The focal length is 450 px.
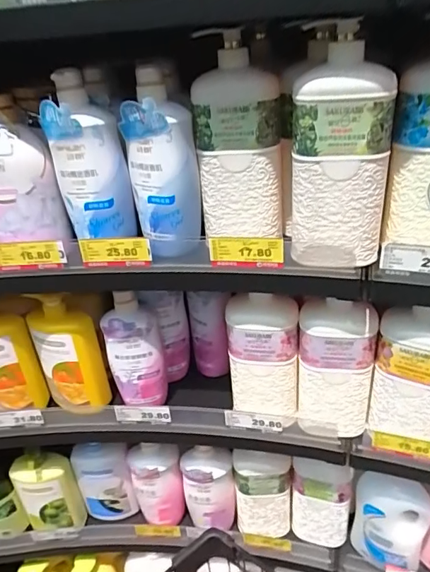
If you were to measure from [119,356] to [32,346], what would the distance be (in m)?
0.156

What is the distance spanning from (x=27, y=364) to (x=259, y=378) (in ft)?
1.253

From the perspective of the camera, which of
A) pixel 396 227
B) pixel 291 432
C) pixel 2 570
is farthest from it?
pixel 2 570

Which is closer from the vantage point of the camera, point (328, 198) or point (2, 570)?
point (328, 198)

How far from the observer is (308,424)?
0.702 metres

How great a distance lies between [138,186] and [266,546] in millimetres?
717

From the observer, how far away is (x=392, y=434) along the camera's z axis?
653 millimetres

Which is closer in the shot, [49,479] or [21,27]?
[21,27]

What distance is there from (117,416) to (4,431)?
0.638 feet

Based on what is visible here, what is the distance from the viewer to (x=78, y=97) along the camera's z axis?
542 millimetres

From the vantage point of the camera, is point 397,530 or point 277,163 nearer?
point 277,163

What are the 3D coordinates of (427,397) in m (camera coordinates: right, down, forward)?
(0.282, 0.149, 0.603)

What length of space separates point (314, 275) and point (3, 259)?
0.408 meters

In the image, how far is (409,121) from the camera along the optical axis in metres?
0.494

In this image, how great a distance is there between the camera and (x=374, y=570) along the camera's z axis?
2.703 feet

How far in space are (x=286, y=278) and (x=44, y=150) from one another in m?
0.334

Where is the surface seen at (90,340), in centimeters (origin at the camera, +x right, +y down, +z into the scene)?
(-20.6, 8.9, 75.1)

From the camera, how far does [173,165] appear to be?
0.553m

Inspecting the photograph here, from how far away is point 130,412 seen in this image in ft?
2.457

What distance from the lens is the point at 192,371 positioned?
2.758 feet

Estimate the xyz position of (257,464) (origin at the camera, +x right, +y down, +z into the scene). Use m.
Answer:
(0.076, 0.316, 0.803)

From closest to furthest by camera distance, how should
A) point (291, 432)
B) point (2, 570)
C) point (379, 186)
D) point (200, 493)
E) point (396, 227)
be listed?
1. point (379, 186)
2. point (396, 227)
3. point (291, 432)
4. point (200, 493)
5. point (2, 570)

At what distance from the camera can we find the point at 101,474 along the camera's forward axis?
0.890m
